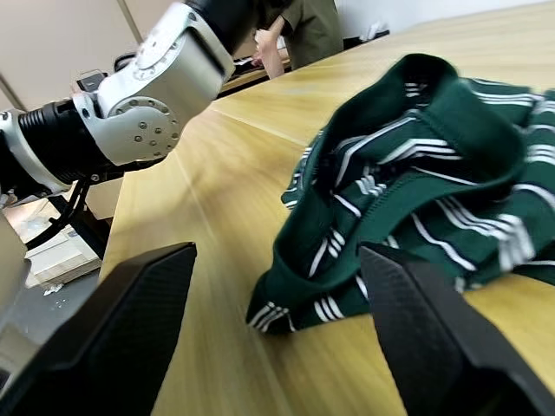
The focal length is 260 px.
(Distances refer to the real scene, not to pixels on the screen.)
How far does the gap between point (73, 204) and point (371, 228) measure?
0.260m

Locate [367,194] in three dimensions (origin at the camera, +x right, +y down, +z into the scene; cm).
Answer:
(5.3, -1.7, 15.6)

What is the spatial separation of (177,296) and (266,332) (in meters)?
0.059

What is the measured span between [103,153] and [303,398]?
22.9 centimetres

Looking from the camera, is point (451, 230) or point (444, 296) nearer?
point (444, 296)

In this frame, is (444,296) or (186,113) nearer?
(444,296)

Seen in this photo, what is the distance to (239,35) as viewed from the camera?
0.219 meters

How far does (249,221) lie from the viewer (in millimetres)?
214

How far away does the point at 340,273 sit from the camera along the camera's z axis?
0.134 metres

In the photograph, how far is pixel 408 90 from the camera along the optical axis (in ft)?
0.498

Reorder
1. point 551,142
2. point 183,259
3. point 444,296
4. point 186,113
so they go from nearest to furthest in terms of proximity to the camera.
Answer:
1. point 444,296
2. point 183,259
3. point 551,142
4. point 186,113

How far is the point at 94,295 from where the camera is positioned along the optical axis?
0.064m

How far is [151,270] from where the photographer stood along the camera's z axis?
7.2 cm

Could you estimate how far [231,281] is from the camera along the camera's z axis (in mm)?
166

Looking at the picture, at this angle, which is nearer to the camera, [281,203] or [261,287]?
[261,287]

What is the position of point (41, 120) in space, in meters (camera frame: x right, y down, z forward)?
(-0.179, -0.078, 0.197)

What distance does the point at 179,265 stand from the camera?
0.087 meters

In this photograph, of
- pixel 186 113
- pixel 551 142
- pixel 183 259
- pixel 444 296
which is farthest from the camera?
pixel 186 113

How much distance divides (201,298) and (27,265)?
0.416 feet

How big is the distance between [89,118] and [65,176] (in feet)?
0.186

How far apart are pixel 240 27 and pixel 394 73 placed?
0.455 feet

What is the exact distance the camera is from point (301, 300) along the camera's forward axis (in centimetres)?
12.9

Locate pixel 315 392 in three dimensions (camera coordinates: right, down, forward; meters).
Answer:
(0.014, 0.066, 0.103)
